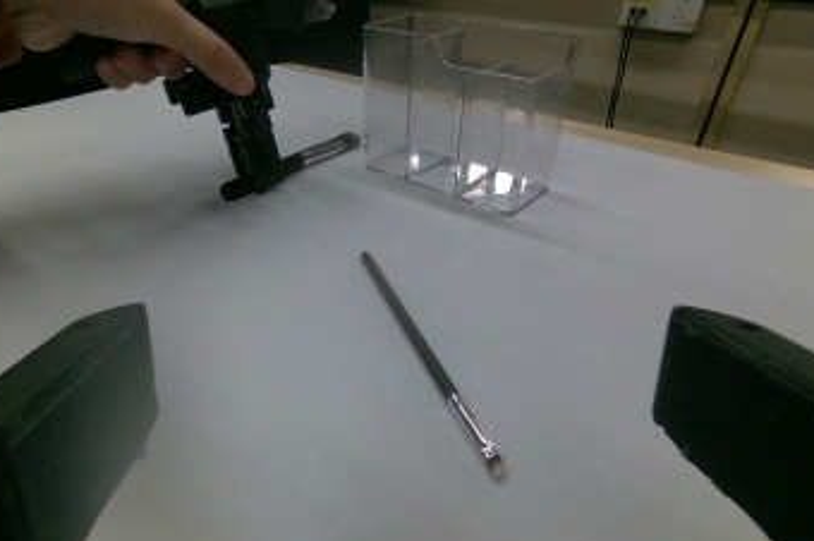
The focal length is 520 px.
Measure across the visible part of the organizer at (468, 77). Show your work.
Real span ~ 12.9 cm
Edges: (365, 101), (557, 125)
Span in pixels = sqrt((557 - 365)**2 + (125 - 101)**2) = 193 px
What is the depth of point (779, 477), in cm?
6.9
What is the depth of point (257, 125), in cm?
32.7
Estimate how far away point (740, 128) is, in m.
1.266
